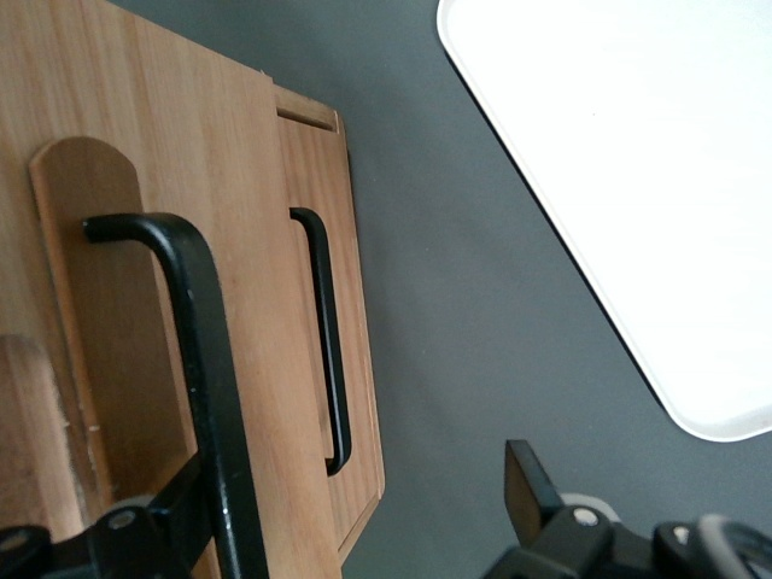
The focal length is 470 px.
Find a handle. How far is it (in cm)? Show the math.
Position in the image: (309, 220)
Edges: (306, 209), (343, 466)
Apparent size = √((343 - 306)² + (466 - 209)²) = 260 px
Actual size ≈ 15.8 cm
Distance from the camera = focal length × actual size / apparent size = 470 × 15.8 / 260 = 28.6 cm
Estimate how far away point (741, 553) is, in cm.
8.4
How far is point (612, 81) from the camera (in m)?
0.313
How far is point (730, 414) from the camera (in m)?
0.326
